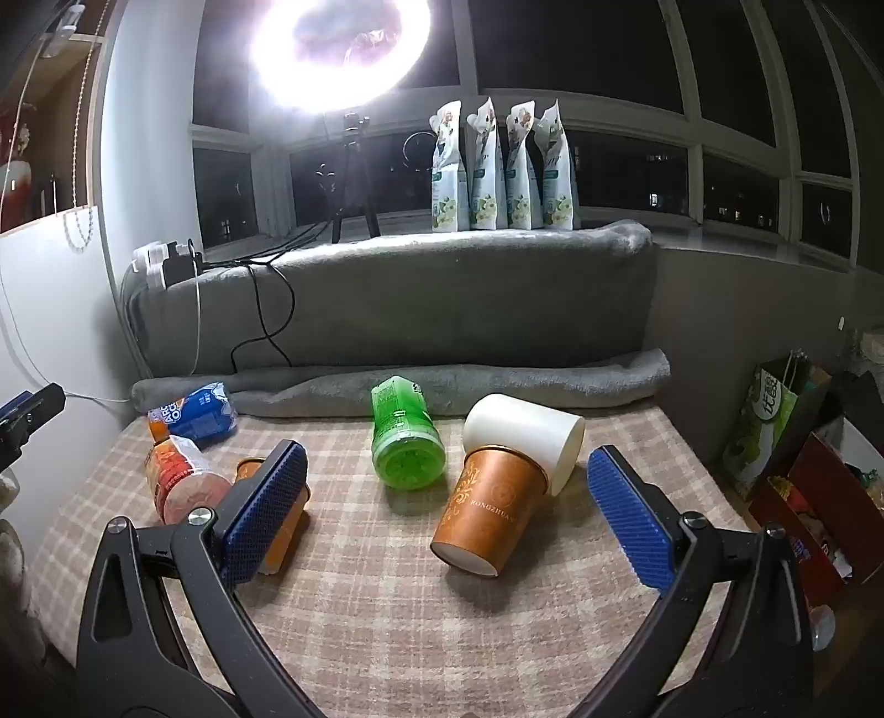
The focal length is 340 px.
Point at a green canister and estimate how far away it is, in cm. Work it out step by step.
Pixel: (406, 447)
Opposite edges: (371, 446), (432, 422)
Span in the image = √((432 − 371)² + (446 − 422)²) = 66 px
Physical span ≈ 5.9 cm
Depth = focal length × physical span ÷ span in the image = 340 × 5.9 ÷ 66 = 30.4 cm
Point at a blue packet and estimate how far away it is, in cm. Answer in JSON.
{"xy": [204, 415], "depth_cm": 34.6}
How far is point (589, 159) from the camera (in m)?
1.005
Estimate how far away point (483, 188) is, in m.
0.513
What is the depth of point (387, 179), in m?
1.073
